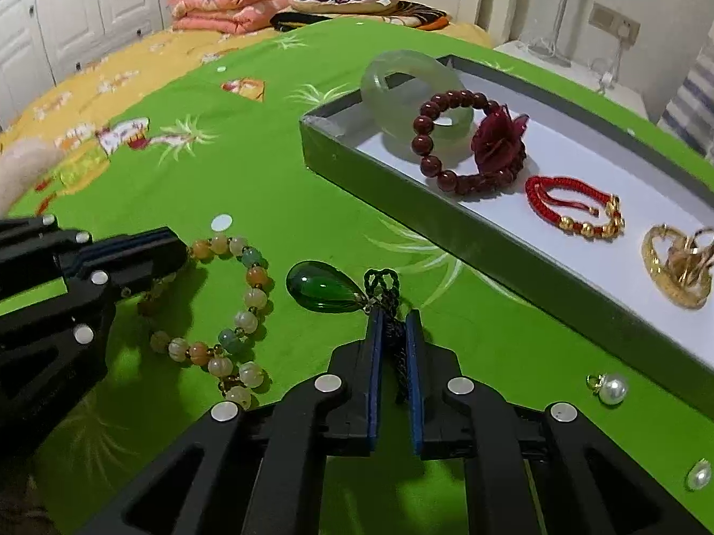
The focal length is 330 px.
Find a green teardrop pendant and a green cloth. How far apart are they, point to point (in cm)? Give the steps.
Green teardrop pendant: pixel (317, 286), depth ≈ 13.2 cm
Green cloth: pixel (392, 511), depth ≈ 8.4 cm
Offset in the image plane ≈ 7.9 cm
Depth offset = 13.2 - 8.4 = 4.8 cm
Distance = √(offset in the image plane² + depth offset²) = √(7.9² + 4.8²) = 9.2 cm
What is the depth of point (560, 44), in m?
0.905
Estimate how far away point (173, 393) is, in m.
0.101
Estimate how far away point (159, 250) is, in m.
0.119
